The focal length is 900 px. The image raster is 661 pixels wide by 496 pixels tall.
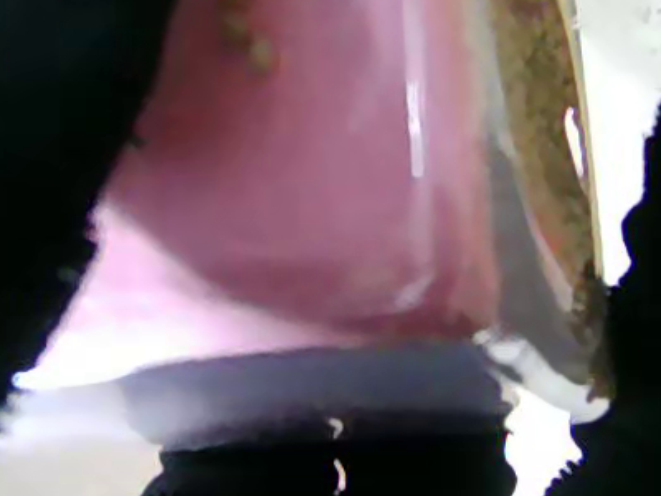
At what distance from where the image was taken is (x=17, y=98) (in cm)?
5.9

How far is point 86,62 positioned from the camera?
0.062m

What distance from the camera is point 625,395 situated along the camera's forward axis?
0.339ft

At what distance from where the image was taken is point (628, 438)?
10.3 cm
